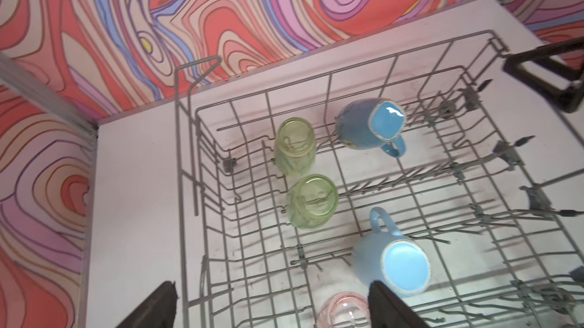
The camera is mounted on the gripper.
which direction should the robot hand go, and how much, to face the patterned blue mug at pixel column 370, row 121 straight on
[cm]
14.2 centimeters to the right; 0.3 centimeters up
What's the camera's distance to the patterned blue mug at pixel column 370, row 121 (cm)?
31.2 centimeters
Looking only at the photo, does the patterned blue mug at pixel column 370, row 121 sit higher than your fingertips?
yes
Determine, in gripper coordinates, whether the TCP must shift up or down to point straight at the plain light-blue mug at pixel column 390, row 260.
down
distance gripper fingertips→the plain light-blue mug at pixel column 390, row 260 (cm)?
23.4 centimeters
